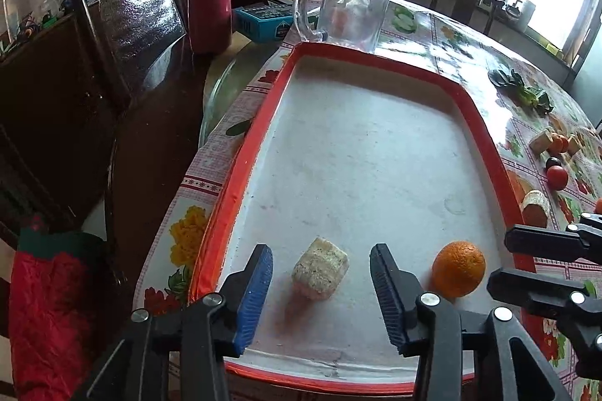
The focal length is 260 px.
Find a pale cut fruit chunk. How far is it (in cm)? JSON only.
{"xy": [320, 274], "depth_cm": 11.7}
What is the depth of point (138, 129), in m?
0.230
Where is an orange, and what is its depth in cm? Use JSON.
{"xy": [459, 274], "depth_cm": 12.3}
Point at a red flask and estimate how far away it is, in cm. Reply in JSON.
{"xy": [210, 13], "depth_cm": 29.2}
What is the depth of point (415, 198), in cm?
18.4
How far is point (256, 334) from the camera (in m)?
0.113
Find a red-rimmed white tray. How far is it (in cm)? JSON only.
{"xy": [375, 154], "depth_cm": 20.6}
